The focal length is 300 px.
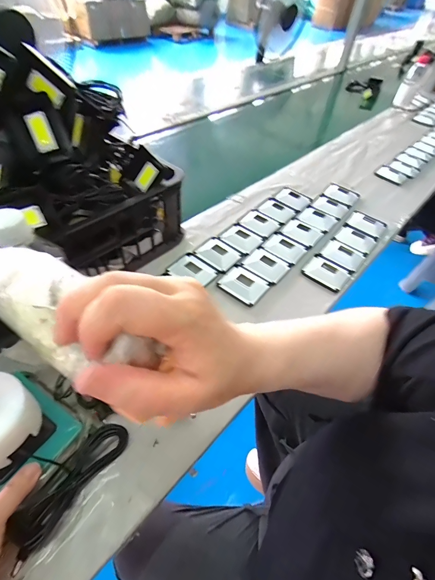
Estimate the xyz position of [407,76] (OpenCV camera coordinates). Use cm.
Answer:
(73.8, -82.8, 115.6)

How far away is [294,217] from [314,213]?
1.81 inches

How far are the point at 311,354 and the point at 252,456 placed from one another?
763mm

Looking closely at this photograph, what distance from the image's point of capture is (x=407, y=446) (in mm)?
204

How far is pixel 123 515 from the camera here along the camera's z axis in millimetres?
316

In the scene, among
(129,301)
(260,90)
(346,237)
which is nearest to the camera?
(129,301)

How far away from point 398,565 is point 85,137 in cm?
58.8

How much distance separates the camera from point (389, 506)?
0.192 metres

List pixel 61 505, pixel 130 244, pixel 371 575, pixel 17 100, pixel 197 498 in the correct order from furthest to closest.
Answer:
pixel 197 498
pixel 130 244
pixel 17 100
pixel 61 505
pixel 371 575

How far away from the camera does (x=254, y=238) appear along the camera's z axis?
0.609 m

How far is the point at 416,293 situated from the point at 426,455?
1901 millimetres

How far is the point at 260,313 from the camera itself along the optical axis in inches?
19.93

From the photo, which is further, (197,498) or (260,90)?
(260,90)

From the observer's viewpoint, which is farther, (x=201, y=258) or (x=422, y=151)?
(x=422, y=151)

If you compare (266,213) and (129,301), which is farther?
(266,213)

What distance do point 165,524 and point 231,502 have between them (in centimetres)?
62.7

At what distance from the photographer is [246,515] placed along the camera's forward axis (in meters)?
0.477

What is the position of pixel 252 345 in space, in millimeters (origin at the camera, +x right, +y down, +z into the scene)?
(24, 38, 201)

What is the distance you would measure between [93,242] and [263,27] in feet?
6.363

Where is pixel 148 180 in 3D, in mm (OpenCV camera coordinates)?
(-113, -179, 486)

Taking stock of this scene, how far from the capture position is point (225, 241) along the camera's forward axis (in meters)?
0.607

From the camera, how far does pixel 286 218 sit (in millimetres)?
685

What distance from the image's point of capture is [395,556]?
0.588ft
